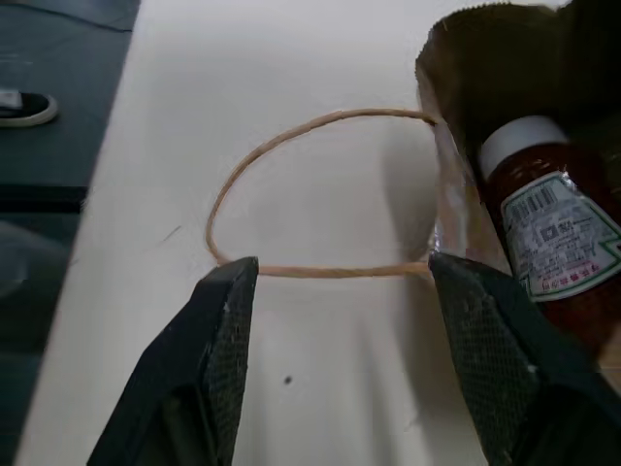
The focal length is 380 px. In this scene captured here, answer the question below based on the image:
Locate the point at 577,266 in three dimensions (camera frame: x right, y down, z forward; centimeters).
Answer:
(11.4, 1.4, 15.9)

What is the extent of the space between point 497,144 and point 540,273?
0.240ft

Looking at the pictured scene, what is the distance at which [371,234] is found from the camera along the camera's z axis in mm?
236

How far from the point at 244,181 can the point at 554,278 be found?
0.170 m

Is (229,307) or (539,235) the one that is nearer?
(229,307)

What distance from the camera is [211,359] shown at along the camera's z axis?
63mm

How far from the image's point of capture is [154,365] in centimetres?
6.2

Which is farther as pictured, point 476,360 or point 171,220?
point 171,220

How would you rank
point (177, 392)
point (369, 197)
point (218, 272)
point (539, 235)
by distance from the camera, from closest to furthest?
point (177, 392)
point (218, 272)
point (539, 235)
point (369, 197)

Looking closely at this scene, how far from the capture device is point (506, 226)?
18.9cm

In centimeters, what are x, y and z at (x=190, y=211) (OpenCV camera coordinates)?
(-6.6, -1.3, 21.6)

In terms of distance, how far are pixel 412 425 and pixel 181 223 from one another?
157 millimetres

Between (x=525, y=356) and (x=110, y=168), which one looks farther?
(x=110, y=168)

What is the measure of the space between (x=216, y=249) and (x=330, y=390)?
93 millimetres

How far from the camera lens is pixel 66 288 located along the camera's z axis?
0.593ft

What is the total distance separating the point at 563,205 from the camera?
6.72 inches

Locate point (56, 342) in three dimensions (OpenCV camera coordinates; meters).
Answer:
(-0.112, 0.048, 0.169)

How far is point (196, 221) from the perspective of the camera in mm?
213

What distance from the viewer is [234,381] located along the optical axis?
7.6cm

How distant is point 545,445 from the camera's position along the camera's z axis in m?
0.061

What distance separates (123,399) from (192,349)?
0.040 ft

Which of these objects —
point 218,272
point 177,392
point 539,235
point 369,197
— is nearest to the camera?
point 177,392
